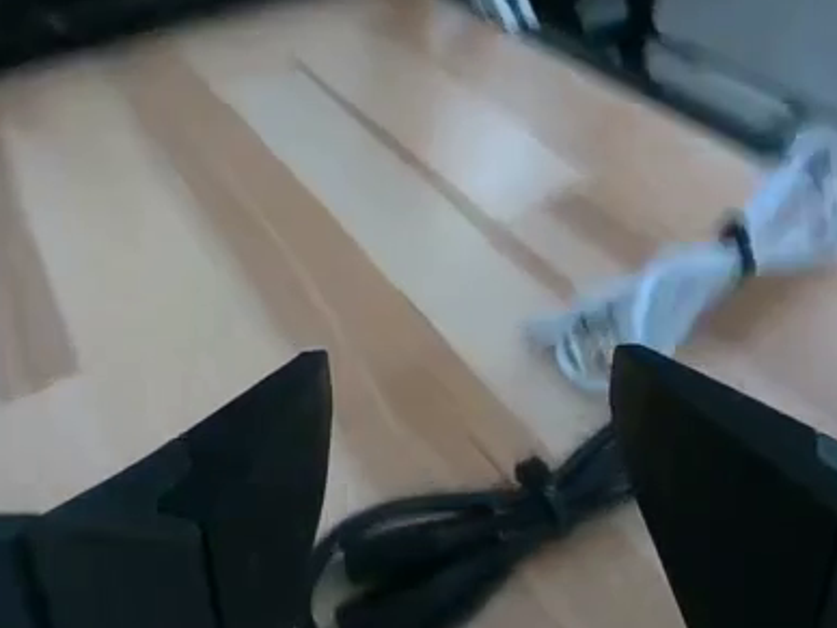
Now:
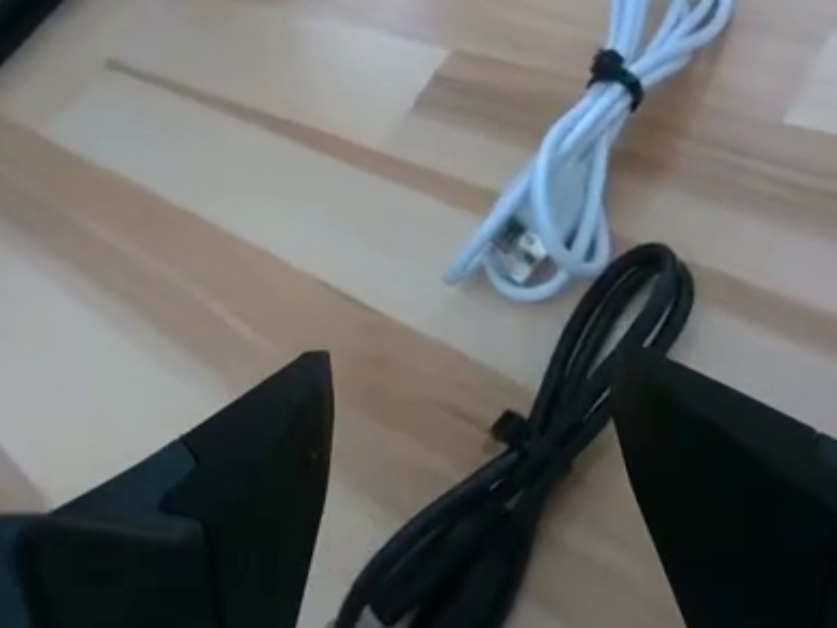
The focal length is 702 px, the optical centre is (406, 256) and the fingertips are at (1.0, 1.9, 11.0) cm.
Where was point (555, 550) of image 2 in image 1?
[521, 595]
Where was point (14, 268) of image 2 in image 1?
[143, 174]
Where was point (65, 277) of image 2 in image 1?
[182, 198]
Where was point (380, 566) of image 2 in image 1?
[363, 519]
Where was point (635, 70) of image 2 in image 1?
[755, 252]
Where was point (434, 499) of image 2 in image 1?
[433, 494]
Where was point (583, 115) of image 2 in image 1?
[700, 262]
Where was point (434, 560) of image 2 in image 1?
[415, 542]
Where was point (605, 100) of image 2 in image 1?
[723, 259]
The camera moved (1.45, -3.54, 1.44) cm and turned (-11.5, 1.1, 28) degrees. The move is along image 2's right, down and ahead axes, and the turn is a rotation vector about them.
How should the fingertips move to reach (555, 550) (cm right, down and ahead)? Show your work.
Match in image 1: (521, 595)
Lens distortion: small
Without the rotation = (521, 595) rotated by (11.5, -1.1, -28) degrees = (605, 357)
Shift in y = 357 − 550 = -193 px
Pixels from centre = 357 − 256 = 101 px
Depth = (focal length × move down − pixels from centre × move ahead) ÷ shift = (702 × (-3.54) − 101 × 1.44) ÷ (-193) = (-2485.08 − 145.44) ÷ (-193) = -2630.52 ÷ (-193) = 13.6 cm
Right of the camera = (x − centre x) × depth ÷ focal length = (555 − 406) × 13.6 ÷ 702 = 2.9 cm
Down from the camera = (y − centre y) × depth ÷ focal length = (550 − 256) × 13.6 ÷ 702 = 5.7 cm
From the fingertips = (right, down, depth) − fingertips = (2.9, 5.7, 13.6) − (1.0, 1.9, 11.0) = (1.9, 3.8, 2.6) cm
Between the fingers? no
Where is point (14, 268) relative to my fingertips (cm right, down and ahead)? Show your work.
Match in image 1: (143, 174)
Lens distortion: small
Without the rotation = (143, 174) rotated by (11.5, -1.1, -28) degrees = (79, 175)
Shift in y = 175 − 268 = -93 px
Pixels from centre = 175 − 256 = -81 px
Depth = (focal length × move down − pixels from centre × move ahead) ÷ shift = (702 × (-3.54) − (-81) × 1.44) ÷ (-93) = (-2485.08 − (-116.64)) ÷ (-93) = -2368.44 ÷ (-93) = 25.5 cm
Right of the camera ≈ -14.4 cm
Down from the camera ≈ 0.4 cm
From the fingertips = (right, down, depth) − fingertips = (-14.4, 0.4, 25.5) − (1.0, 1.9, 11.0) = (-15.4, -1.5, 14.5) cm
Between the fingers? no
